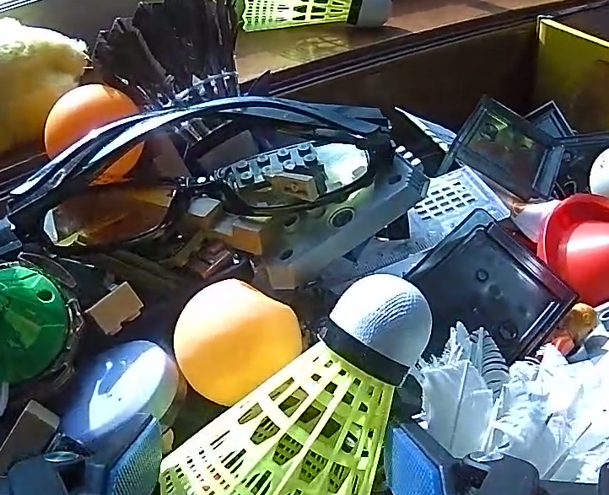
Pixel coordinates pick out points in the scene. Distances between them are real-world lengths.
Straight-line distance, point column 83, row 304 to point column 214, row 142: 9.2 cm.
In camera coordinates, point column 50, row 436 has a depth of 17.0 cm.
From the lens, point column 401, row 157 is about 22.4 cm away.
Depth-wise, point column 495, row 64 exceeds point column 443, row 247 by 16.6 cm.
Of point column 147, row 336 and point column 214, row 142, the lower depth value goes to point column 147, row 336.
